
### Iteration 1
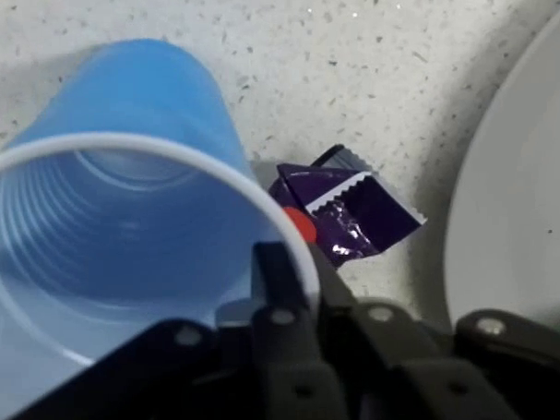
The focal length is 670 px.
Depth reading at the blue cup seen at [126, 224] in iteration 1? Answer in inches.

roughly 8.8in


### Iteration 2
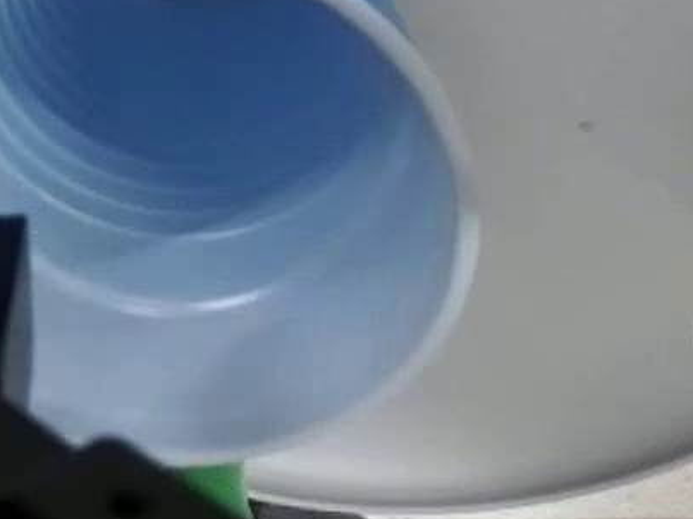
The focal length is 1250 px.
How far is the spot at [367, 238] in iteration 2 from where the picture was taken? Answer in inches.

roughly 7.8in

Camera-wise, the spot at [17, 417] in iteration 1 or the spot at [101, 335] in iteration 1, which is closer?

the spot at [17, 417] in iteration 1

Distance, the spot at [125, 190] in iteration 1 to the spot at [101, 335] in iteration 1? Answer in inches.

roughly 2.4in

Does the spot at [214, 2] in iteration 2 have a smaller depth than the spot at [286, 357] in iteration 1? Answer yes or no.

no

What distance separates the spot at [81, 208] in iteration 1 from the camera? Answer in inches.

roughly 8.5in

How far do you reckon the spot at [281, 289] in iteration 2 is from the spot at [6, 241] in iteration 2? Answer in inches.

roughly 2.8in

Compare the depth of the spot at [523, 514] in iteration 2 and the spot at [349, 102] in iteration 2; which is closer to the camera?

the spot at [349, 102] in iteration 2

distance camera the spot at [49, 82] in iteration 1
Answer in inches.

roughly 9.1in

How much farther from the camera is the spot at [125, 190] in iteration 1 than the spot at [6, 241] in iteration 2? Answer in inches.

3.5in

